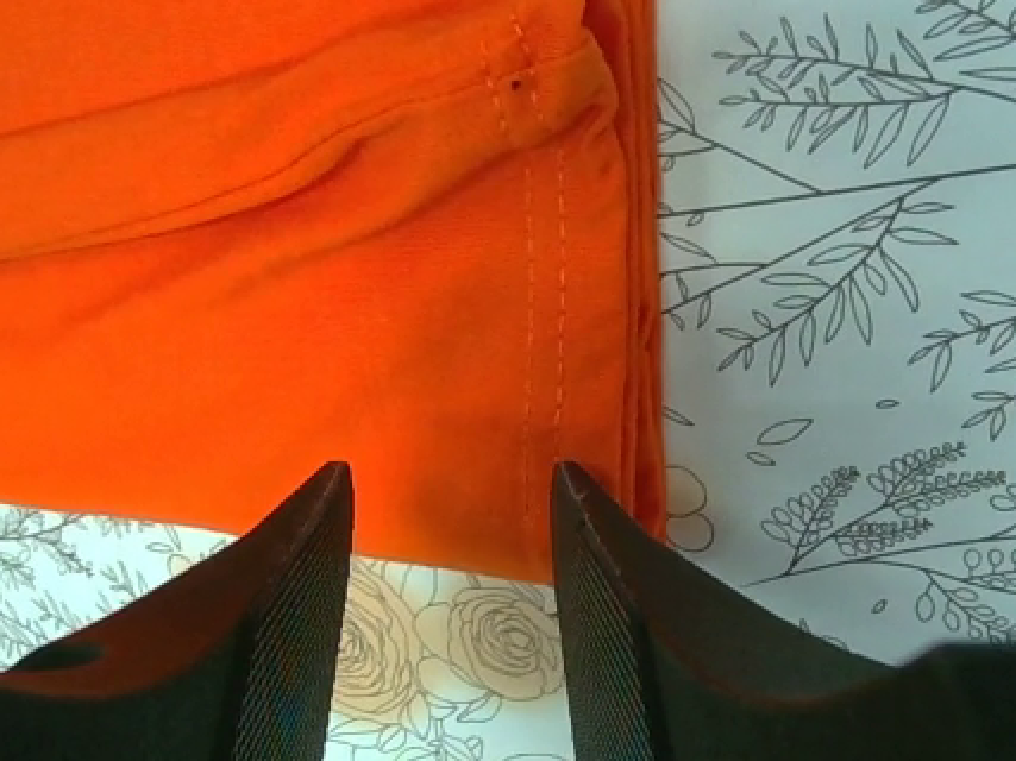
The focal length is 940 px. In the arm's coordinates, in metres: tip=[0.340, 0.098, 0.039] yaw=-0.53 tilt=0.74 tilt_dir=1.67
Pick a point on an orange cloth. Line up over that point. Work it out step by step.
Orange cloth: pixel (174, 143)
Spot straight below the gripper: (508, 438)
Error right in the image ~ -0.066 m
Error up in the image ~ 0.049 m
Image right, in the arm's axes = (cos(yaw), sin(yaw)) = (cos(-0.53), sin(-0.53)) = (0.863, -0.506)
Image up, in the arm's axes = (-sin(yaw), cos(yaw)) = (0.506, 0.863)
Move = error right * image right + error up * image up = -0.066 * (0.863, -0.506) + 0.049 * (0.506, 0.863) = (-0.032, 0.076) m
New position = tip + move = (0.340, 0.098) + (-0.032, 0.076) = (0.308, 0.174) m
Distance to move = sqrt((-0.032)**2 + 0.076**2) = 0.082 m
Lined up before the move (within 0.02 m)? 0.082 >= 0.02, so no
